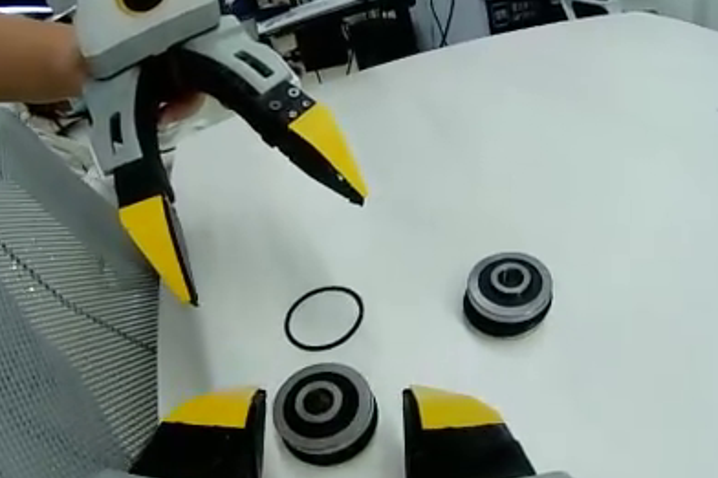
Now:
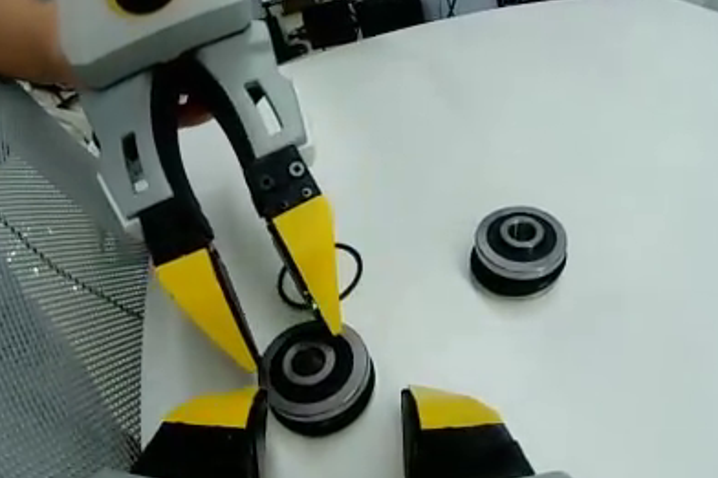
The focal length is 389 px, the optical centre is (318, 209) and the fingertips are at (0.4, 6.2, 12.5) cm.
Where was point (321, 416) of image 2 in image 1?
[329, 450]
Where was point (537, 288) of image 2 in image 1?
[526, 328]
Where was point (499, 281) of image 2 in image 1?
[489, 323]
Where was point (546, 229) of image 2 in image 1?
[533, 275]
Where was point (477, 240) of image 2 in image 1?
[469, 286]
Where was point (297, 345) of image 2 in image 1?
[308, 386]
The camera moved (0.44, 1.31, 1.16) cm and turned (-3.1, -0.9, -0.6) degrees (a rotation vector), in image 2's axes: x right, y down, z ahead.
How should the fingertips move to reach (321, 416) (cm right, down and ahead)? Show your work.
In image 1: (329, 450)
Lens distortion: too large to triangulate
Depth by eye ≈ 11.5 cm
Right of the camera ≈ 0.1 cm
Down from the camera ≈ 6.8 cm
From the fingertips = (right, down, depth) - fingertips = (0.1, 6.8, 11.5) - (0.4, 6.2, 12.5) = (-0.3, 0.6, -1.0) cm
Between the fingers? yes
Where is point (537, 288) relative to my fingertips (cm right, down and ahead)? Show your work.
In image 1: (526, 328)
Lens distortion: too large to triangulate
Depth by eye ≈ 13.7 cm
Right of the camera ≈ 8.8 cm
Down from the camera ≈ 3.2 cm
From the fingertips = (right, down, depth) - fingertips = (8.8, 3.2, 13.7) - (0.4, 6.2, 12.5) = (8.4, -3.0, 1.2) cm
Between the fingers? no
